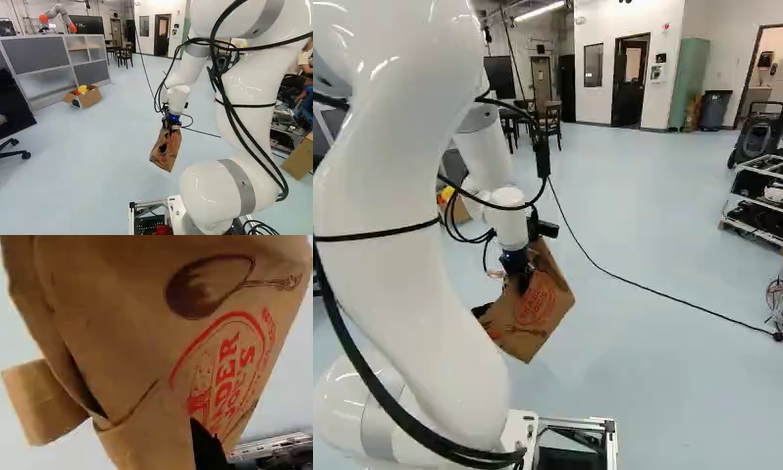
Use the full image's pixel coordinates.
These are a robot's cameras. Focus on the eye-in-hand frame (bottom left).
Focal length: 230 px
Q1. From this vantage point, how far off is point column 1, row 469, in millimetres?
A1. 1092

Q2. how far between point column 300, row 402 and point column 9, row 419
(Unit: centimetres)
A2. 117.2

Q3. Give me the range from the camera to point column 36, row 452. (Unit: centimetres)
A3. 102.1

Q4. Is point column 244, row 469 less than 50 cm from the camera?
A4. No.

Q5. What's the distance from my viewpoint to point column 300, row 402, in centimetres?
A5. 71.6

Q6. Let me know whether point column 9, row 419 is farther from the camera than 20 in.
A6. Yes.

